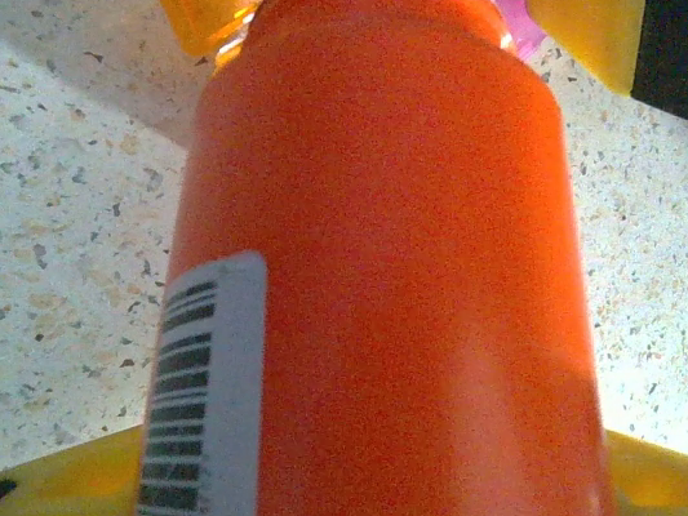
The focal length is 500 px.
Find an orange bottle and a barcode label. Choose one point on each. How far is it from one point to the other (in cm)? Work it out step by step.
Orange bottle: pixel (376, 294), depth ≈ 4.4 cm
Barcode label: pixel (199, 474), depth ≈ 4.4 cm
Offset in the image plane ≈ 2.2 cm
Depth offset = 4.4 - 4.4 = 0.0 cm
Straight-line distance = sqrt(offset in the image plane^2 + depth offset^2) = sqrt(2.2^2 + 0.0^2) = 2.2 cm
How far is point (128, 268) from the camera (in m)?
0.110
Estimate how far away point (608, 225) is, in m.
0.178
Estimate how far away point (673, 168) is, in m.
0.192
